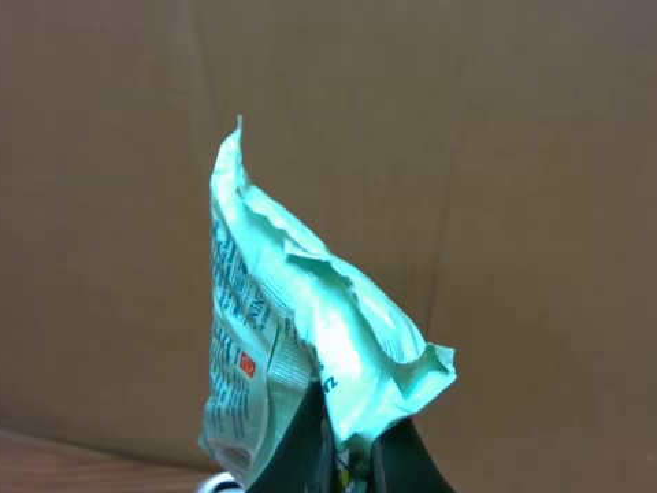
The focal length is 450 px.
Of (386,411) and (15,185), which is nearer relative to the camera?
(386,411)

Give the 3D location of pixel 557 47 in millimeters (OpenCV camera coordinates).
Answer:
(108, -94, 200)

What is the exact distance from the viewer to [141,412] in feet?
1.478

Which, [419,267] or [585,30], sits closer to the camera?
[585,30]

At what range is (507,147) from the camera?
0.229 m

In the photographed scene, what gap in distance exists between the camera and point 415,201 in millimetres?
258

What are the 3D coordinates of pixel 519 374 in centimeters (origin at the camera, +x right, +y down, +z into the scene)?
(13.9, 9.3, 31.2)

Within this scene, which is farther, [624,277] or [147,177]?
[147,177]

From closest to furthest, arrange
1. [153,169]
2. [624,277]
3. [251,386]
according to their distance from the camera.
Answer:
[251,386] → [624,277] → [153,169]

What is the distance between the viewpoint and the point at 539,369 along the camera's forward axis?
1.001 feet

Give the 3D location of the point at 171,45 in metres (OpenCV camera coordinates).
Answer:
(-0.084, -0.108, 0.243)

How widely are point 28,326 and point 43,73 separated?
0.245 m

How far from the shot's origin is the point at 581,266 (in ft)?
0.841

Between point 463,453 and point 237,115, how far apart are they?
326 mm

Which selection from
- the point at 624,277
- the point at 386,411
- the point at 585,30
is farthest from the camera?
the point at 624,277

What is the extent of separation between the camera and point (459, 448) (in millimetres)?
371

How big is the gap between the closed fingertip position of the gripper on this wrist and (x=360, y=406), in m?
0.021

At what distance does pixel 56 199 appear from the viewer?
0.322 meters

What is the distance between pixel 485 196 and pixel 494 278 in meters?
0.058

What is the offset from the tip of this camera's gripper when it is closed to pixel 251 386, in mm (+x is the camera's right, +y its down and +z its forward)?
(-26, 1, 18)

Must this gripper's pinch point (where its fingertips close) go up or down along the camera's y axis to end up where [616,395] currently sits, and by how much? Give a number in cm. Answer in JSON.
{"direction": "down", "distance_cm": 7.2}

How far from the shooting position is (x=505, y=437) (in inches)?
13.80

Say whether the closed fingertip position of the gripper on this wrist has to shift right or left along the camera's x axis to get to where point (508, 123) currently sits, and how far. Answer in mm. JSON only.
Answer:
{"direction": "right", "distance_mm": 87}

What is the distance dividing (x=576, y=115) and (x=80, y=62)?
0.899 ft

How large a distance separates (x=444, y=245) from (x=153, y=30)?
20.2 centimetres

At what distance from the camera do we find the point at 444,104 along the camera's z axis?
225mm

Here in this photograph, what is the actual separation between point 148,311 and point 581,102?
0.334m
